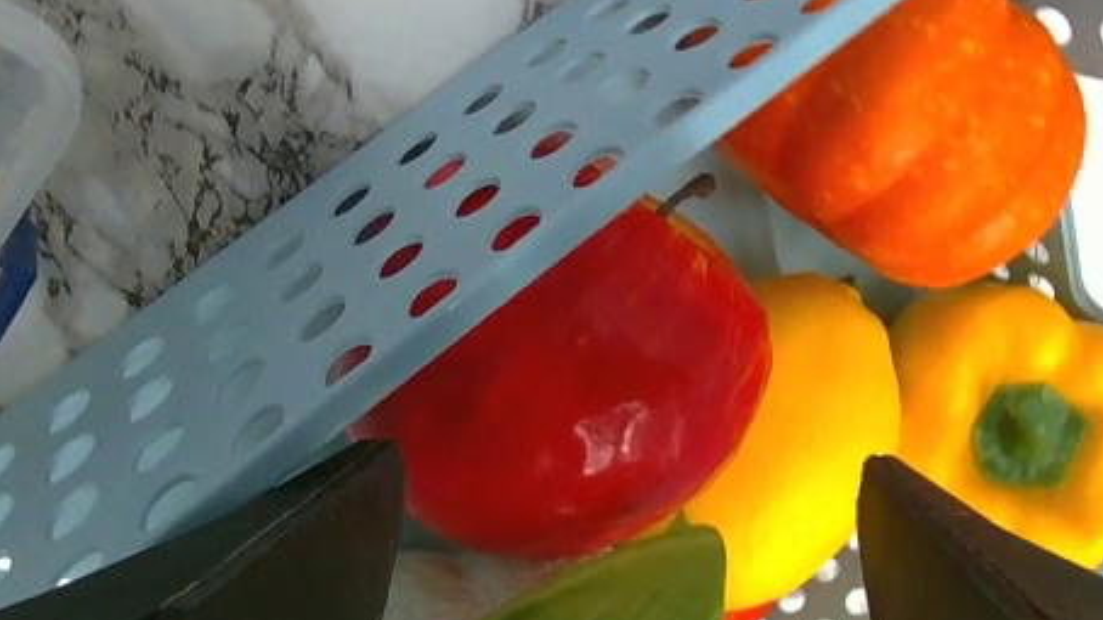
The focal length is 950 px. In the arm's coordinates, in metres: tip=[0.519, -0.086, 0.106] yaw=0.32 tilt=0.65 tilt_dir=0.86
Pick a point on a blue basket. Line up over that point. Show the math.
Blue basket: pixel (244, 370)
Spot straight below the gripper: (604, 458)
Error right in the image ~ -0.046 m
Error up in the image ~ 0.018 m
Image right, in the arm's axes = (cos(yaw), sin(yaw)) = (cos(0.32), sin(0.32)) = (0.949, 0.315)
Image up, in the arm's axes = (-sin(yaw), cos(yaw)) = (-0.315, 0.949)
Move = error right * image right + error up * image up = -0.046 * (0.949, 0.315) + 0.018 * (-0.315, 0.949) = (-0.049, 0.003) m
Goal = tip + move = (0.519, -0.086) + (-0.049, 0.003) = (0.470, -0.083) m
Length of the move = sqrt((-0.049)**2 + 0.003**2) = 0.049 m
Lined up before the move (within 0.02 m)? 0.049 >= 0.02, so no
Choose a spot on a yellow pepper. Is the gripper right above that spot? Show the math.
Yellow pepper: pixel (1036, 407)
Spot straight below the gripper: (604, 458)
Error right in the image ~ 0.121 m
Error up in the image ~ -0.038 m, ignoring height (the point only appears above the landing spot because of the viewpoint)
Image right, in the arm's axes = (cos(yaw), sin(yaw)) = (cos(0.32), sin(0.32)) = (0.949, 0.315)
Image up, in the arm's axes = (-sin(yaw), cos(yaw)) = (-0.315, 0.949)
Move = error right * image right + error up * image up = 0.121 * (0.949, 0.315) + (-0.038) * (-0.315, 0.949) = (0.127, 0.002) m
Goal = tip + move = (0.519, -0.086) + (0.127, 0.002) = (0.646, -0.084) m
Length of the move = sqrt(0.127**2 + 0.002**2) = 0.127 m
Lined up (within 0.02 m)? 0.127 >= 0.02, so no
